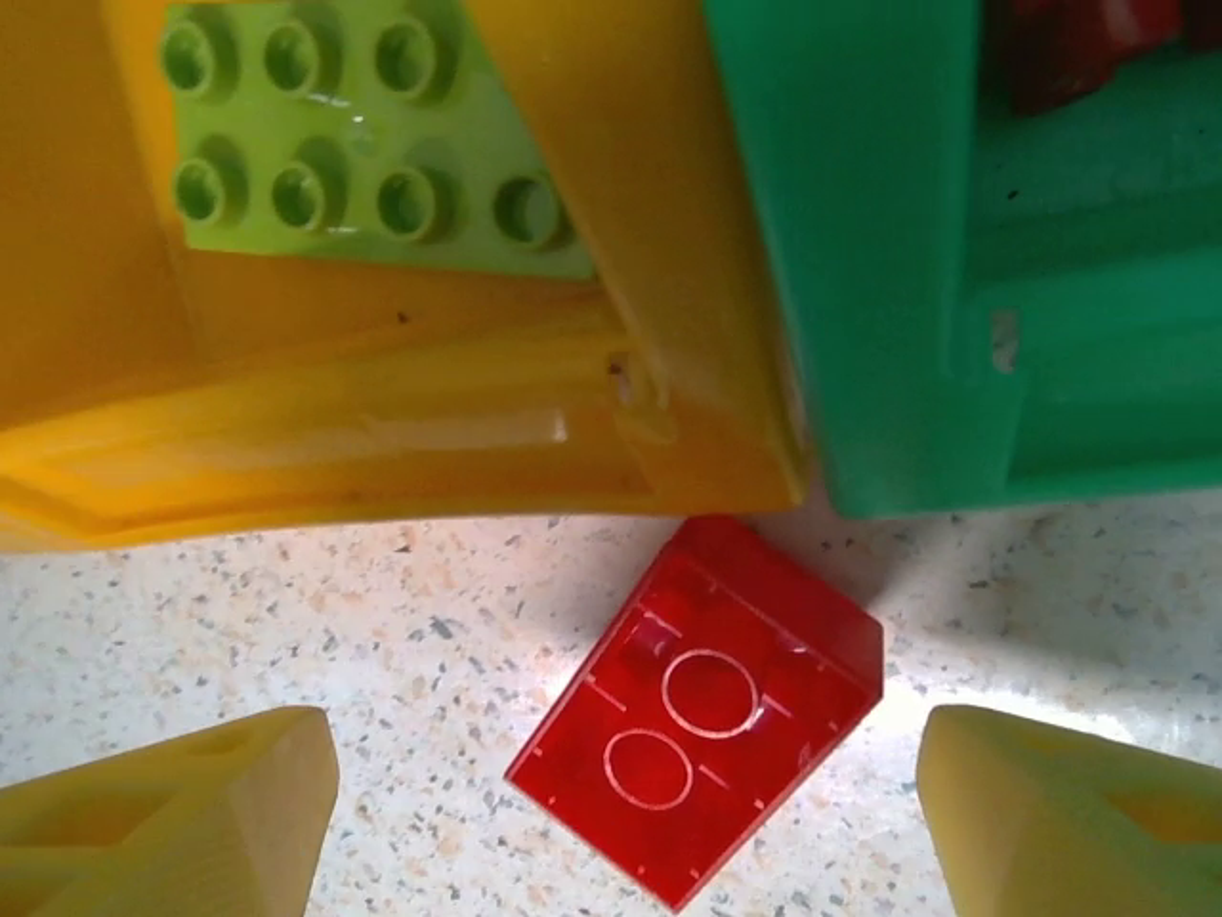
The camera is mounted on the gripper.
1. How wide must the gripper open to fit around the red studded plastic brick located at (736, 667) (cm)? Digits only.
3.2
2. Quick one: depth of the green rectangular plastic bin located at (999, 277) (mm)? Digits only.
52
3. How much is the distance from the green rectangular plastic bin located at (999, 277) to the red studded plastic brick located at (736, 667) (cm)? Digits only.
6.0
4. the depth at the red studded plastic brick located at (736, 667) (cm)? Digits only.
9.6
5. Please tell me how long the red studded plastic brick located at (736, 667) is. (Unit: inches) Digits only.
2.0
